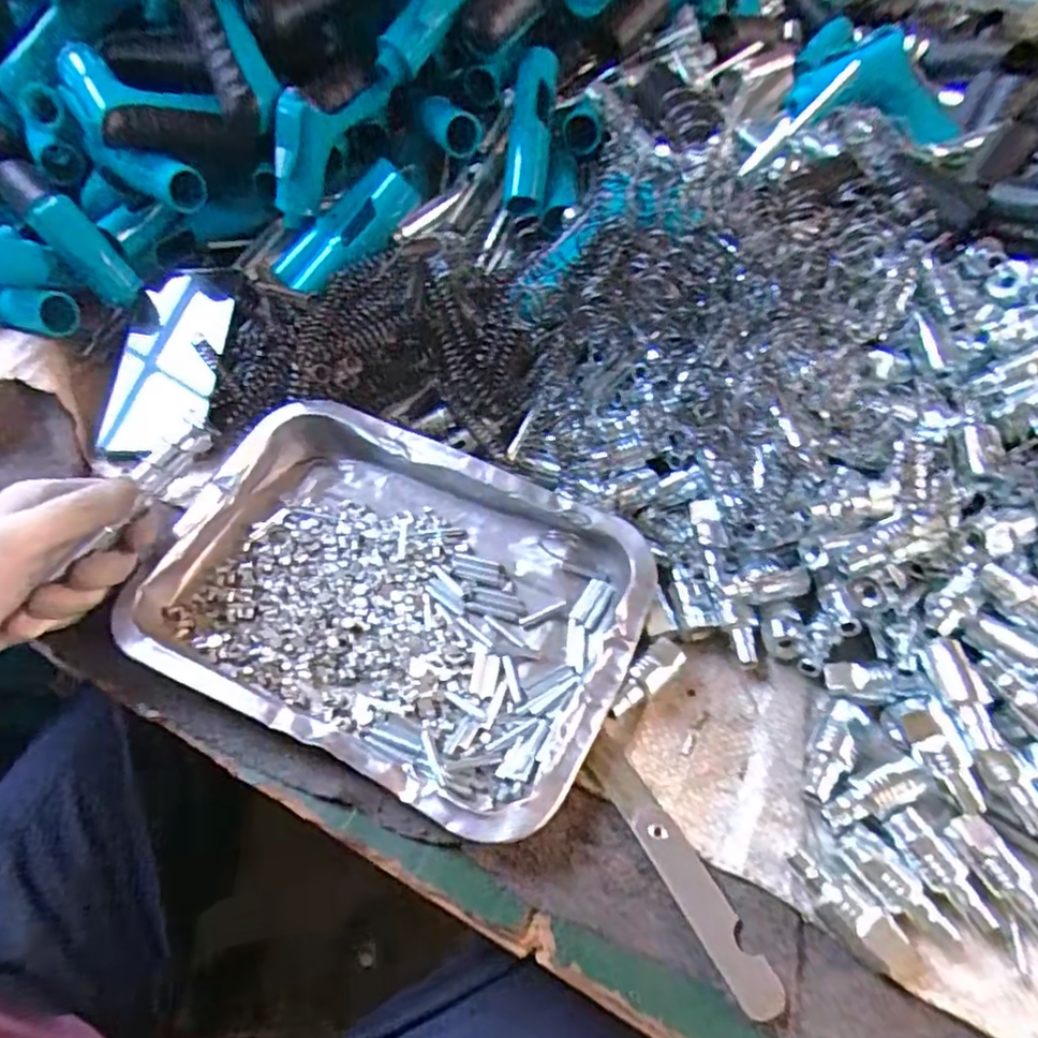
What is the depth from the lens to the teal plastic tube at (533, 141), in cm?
51.0
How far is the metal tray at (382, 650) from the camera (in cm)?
37.2
